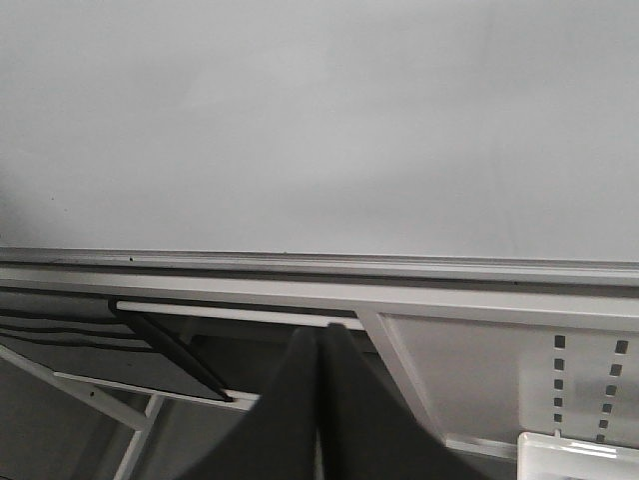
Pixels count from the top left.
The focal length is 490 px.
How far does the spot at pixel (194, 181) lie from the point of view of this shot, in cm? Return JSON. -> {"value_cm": 31.2}
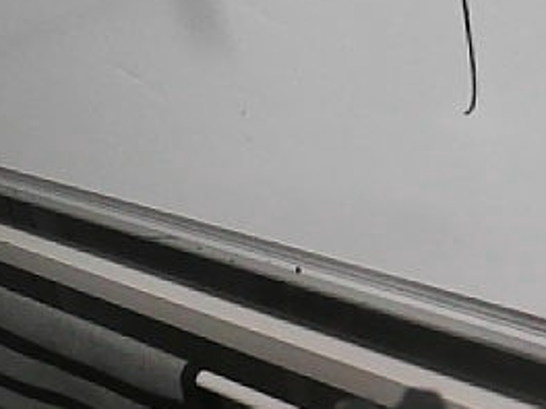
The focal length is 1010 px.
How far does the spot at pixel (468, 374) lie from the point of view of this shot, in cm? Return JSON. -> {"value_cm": 44.8}
